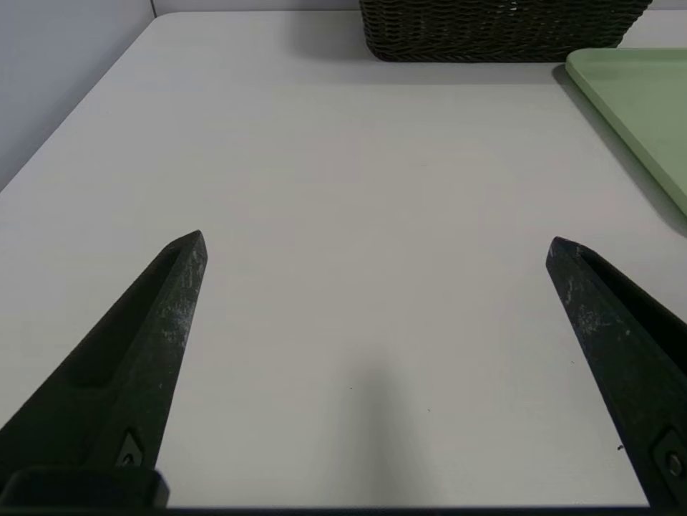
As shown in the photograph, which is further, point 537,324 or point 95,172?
point 95,172

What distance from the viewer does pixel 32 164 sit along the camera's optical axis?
1.044 ft

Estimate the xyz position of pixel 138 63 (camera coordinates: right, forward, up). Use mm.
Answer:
(-198, 443, 188)

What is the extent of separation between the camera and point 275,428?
0.595 ft

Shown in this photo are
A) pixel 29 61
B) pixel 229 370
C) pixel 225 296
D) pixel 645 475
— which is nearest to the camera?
pixel 645 475

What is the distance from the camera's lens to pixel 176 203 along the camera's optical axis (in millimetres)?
285

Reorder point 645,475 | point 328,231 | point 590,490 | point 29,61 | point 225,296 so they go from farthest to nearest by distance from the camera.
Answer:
1. point 29,61
2. point 328,231
3. point 225,296
4. point 590,490
5. point 645,475

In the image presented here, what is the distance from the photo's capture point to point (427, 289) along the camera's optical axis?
23.3 cm

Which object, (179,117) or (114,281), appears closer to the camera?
(114,281)

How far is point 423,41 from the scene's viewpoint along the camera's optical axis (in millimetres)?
419

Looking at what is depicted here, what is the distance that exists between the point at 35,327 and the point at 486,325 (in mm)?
214

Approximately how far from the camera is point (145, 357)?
0.082m

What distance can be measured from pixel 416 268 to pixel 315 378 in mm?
82

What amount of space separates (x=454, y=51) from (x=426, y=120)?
4.53 inches

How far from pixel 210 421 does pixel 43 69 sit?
331mm

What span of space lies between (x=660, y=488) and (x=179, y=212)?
0.856 ft

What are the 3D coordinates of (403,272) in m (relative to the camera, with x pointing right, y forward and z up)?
(0.032, 0.242, -0.008)

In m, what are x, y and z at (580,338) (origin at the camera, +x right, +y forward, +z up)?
(0.055, 0.107, -0.019)

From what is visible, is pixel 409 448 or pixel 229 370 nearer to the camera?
pixel 409 448

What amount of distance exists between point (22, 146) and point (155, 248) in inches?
6.78

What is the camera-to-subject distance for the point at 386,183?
29.9 cm

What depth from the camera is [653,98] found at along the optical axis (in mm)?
376

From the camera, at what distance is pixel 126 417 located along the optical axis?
0.073 metres
